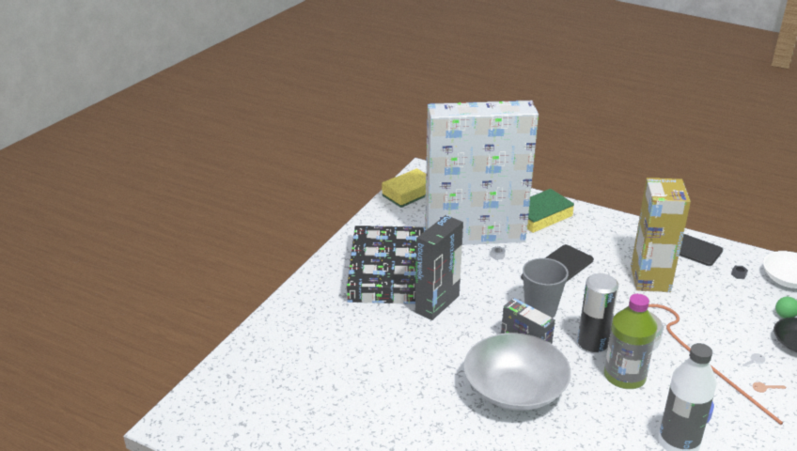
Prompt: How far is the box seen at 438,267 to the bottle seen at 689,401?
Response: about 0.47 metres

Prompt: Say which is more distant from the camera: the bottle seen at 689,401 or the box seen at 438,267.
Response: the box

Prompt: Guess the length of the box seen at 438,267.
Response: about 0.18 metres

